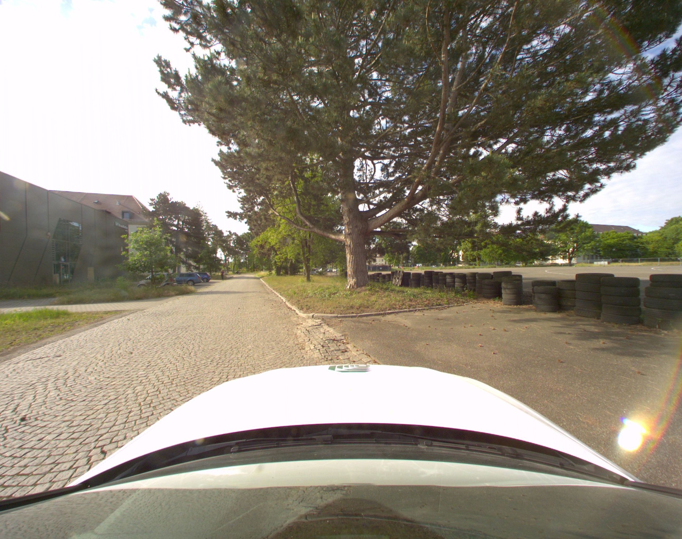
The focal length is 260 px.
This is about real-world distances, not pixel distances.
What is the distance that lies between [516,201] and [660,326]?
6802 millimetres

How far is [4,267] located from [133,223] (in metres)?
36.4

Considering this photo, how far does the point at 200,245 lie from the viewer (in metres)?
49.2

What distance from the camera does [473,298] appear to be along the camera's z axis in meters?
10.6

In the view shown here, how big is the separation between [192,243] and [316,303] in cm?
5563

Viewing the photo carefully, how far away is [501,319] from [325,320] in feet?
15.3

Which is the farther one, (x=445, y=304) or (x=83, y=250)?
(x=83, y=250)

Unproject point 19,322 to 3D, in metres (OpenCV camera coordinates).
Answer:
(-10.43, 1.72, 8.15)

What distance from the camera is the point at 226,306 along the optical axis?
11.0 metres

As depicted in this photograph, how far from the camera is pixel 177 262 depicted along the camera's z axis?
19849 millimetres

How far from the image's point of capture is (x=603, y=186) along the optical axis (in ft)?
27.3

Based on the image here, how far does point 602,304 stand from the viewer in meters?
6.45

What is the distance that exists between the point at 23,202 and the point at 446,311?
36.7 metres

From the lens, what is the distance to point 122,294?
14800 millimetres

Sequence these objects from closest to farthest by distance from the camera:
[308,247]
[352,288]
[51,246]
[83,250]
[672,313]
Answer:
1. [672,313]
2. [352,288]
3. [308,247]
4. [51,246]
5. [83,250]

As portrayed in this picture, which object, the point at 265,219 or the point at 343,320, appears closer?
the point at 343,320

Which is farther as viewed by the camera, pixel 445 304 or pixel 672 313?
pixel 445 304

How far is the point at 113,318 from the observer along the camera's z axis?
8.67 m

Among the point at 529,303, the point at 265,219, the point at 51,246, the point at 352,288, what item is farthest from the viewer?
the point at 51,246

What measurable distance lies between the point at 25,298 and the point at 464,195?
24.8 m

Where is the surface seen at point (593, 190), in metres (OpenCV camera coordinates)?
(8.22, -2.54, 8.45)

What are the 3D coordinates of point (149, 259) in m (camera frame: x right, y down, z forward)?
(-14.25, -0.63, 18.48)

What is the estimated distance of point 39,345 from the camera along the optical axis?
552 centimetres
